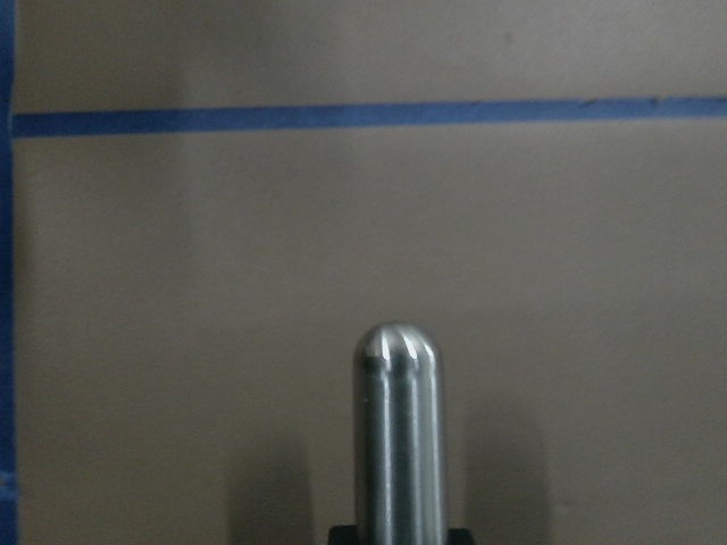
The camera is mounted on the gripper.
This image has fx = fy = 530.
Distance from camera to the surface at (409, 38): does it exceed 30 centimeters? Return JSON. -> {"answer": false}
How far is the surface at (471, 496) from the surface at (131, 304), in cm? Return JSON. -> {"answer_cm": 14.7}
Estimate the camera's range to the surface at (336, 252). In cm, please. Return JSON. -> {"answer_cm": 20.6}
What's the depth of the surface at (372, 229) in this frame, in cm? Return JSON. -> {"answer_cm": 20.8}
I want to know how far the surface at (52, 215) is from the camera. In cm, please. Return JSON. -> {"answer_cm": 20.0}
